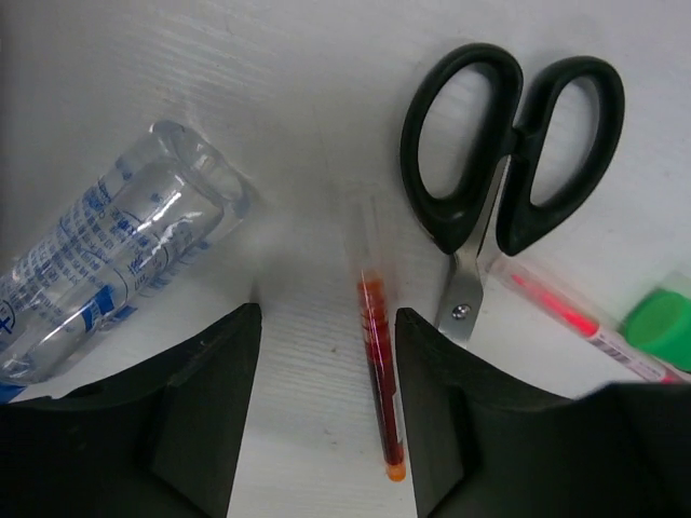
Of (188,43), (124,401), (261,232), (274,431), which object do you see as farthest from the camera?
(274,431)

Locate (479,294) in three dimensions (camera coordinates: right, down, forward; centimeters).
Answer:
(5.0, 1.0, 15.3)

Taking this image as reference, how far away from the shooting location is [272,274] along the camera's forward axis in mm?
143

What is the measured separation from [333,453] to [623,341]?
5.32 inches

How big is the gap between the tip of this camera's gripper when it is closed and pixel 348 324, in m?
0.012

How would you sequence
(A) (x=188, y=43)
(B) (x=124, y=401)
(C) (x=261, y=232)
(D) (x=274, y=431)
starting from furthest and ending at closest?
(D) (x=274, y=431) > (C) (x=261, y=232) > (A) (x=188, y=43) > (B) (x=124, y=401)

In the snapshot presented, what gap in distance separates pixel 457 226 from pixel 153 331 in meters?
0.110

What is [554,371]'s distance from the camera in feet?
0.596

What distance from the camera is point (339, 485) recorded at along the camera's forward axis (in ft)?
0.673

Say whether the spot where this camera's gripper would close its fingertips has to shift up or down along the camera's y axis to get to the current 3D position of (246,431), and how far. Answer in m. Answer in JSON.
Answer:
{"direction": "down", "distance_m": 0.054}

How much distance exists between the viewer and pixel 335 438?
188mm

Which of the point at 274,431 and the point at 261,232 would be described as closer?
the point at 261,232

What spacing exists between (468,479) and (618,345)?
0.491 ft

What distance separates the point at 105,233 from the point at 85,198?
0.016 meters

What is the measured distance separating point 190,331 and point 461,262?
0.099m

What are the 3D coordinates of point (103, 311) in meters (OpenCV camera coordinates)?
(-0.068, 0.013, 0.120)

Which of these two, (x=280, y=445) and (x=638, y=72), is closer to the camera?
(x=638, y=72)

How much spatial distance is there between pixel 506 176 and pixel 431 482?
0.092 metres

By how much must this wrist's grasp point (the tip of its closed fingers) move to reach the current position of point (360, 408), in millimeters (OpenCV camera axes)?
(14, 44, 31)

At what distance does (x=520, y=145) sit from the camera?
12.4 centimetres

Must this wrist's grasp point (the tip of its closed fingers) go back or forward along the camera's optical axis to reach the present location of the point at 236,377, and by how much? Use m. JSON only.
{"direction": "back", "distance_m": 0.033}

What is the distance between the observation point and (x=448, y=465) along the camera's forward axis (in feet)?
0.240

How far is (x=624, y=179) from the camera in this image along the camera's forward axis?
139 millimetres

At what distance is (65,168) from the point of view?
119mm

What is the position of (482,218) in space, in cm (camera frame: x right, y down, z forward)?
(4.6, -1.5, 13.7)

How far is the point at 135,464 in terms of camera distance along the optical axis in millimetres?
61
